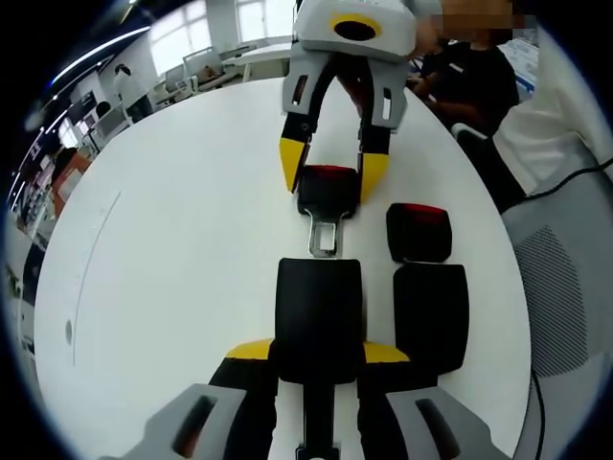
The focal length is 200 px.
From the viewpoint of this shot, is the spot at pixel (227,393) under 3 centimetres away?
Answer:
no
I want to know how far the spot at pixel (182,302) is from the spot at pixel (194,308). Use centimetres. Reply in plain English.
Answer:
The real-world distance between the spot at pixel (182,302) and the spot at pixel (194,308) is approximately 1.4 centimetres.
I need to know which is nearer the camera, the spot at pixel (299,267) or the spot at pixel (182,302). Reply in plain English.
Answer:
Between the spot at pixel (299,267) and the spot at pixel (182,302), the one more in the foreground is the spot at pixel (299,267).
